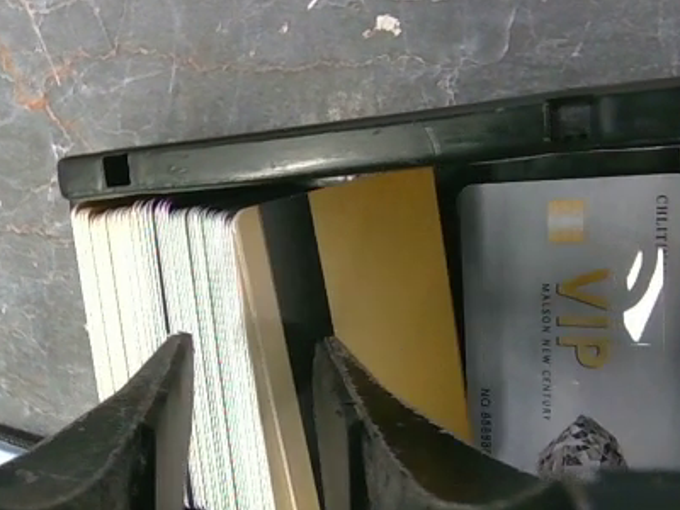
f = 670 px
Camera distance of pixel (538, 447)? 19.2 cm
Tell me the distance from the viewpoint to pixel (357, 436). 9.2 cm
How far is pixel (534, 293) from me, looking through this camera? 18.7 cm
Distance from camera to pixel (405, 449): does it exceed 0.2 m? no
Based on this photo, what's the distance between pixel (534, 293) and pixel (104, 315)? 11.6 cm
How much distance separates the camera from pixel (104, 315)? 17.1 cm
